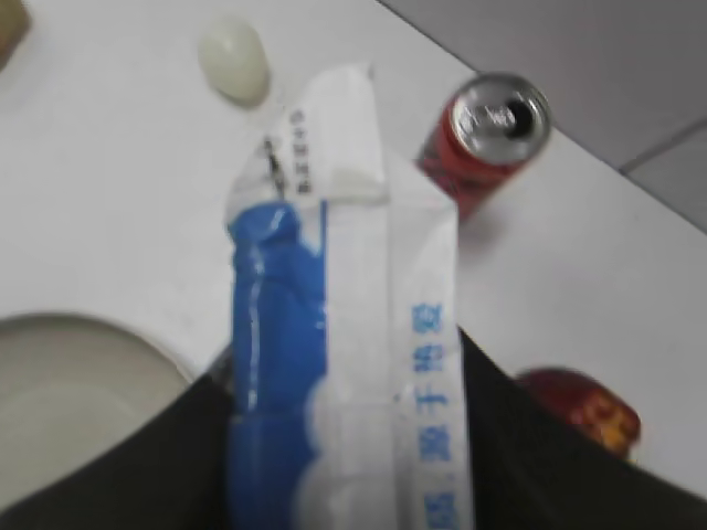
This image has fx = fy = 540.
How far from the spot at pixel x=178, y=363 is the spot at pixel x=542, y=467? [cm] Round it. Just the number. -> 30
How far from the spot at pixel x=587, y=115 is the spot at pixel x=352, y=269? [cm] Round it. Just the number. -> 36
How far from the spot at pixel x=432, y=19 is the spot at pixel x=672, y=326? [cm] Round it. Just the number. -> 27
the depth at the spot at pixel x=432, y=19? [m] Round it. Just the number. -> 0.41
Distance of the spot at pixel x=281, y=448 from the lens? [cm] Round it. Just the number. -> 7
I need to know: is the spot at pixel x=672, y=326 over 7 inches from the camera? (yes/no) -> Yes
